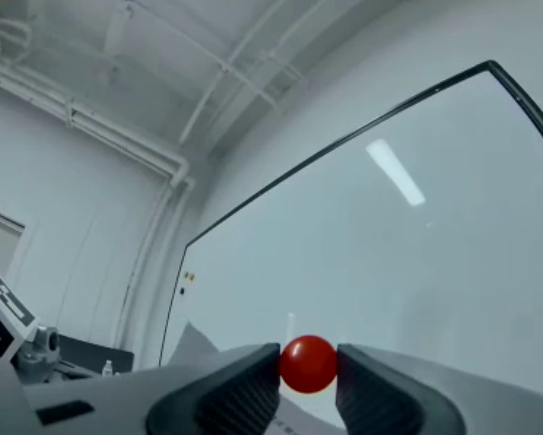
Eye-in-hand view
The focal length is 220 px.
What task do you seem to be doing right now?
Gripping a red ball
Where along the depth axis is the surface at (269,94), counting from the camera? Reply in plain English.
Close to 209.8 cm.
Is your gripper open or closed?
Your gripper is closed on a shiny red ball.
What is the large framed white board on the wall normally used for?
Writing and drawing with markers
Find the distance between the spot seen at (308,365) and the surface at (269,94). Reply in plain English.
~239.6 cm
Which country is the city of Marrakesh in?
Marrakesh is in Morocco.
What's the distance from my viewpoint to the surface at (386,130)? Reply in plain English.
Approximately 31.5 cm.
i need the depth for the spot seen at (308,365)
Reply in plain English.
Approximately 8.8 cm.
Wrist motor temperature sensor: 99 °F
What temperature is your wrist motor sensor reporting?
99 °F
